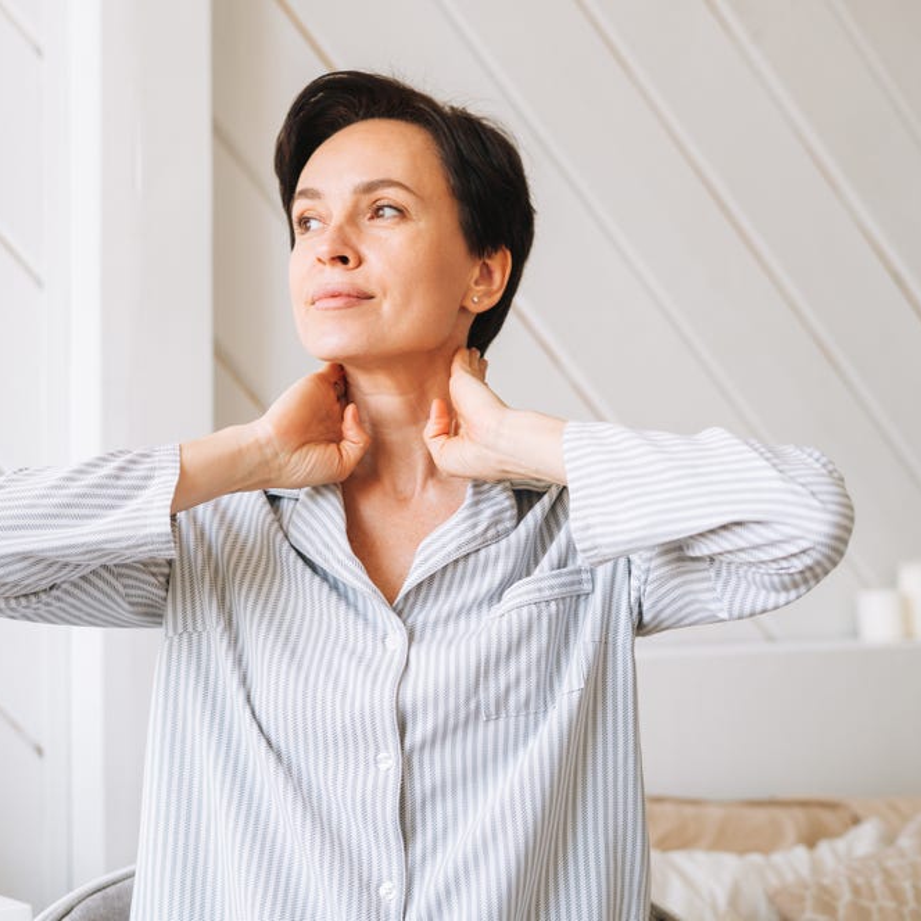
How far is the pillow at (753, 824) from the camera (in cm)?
229.7
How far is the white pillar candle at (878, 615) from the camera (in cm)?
265.0
